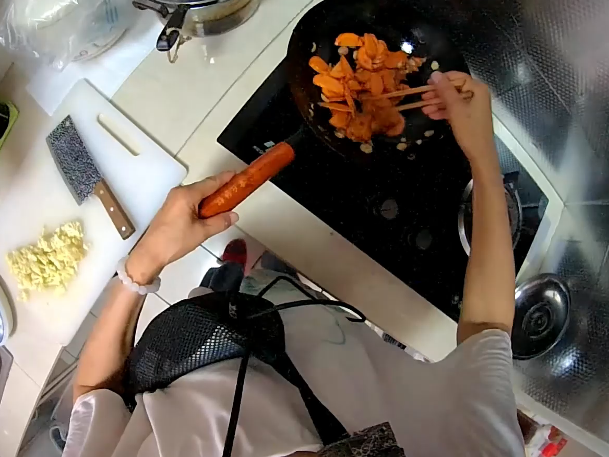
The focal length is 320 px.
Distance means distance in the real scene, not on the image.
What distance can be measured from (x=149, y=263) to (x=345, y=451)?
0.27 m

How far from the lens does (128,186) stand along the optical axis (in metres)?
0.51

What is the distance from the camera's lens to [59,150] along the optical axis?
1.589 feet

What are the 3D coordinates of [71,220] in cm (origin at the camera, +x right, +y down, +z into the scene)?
(-45.0, -0.4, 50.2)

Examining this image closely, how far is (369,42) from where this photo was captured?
0.50 m

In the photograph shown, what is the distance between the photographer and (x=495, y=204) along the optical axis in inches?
12.62

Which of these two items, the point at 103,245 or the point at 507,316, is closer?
the point at 507,316

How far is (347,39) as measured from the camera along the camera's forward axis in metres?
0.49

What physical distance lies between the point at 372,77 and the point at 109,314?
540 millimetres

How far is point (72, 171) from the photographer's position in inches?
19.42

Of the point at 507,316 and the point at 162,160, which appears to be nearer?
the point at 507,316

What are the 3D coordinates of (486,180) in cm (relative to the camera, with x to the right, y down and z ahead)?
(20.8, -4.9, 31.9)

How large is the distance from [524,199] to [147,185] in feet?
2.78

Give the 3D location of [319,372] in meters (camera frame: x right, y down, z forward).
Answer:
(0.017, 0.142, 0.293)

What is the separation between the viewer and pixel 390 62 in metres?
0.51

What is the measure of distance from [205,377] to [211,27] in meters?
0.63

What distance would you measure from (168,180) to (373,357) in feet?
1.45

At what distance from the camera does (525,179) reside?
0.66 m

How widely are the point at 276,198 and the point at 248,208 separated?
0.05 meters

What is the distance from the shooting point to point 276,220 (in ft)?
1.86
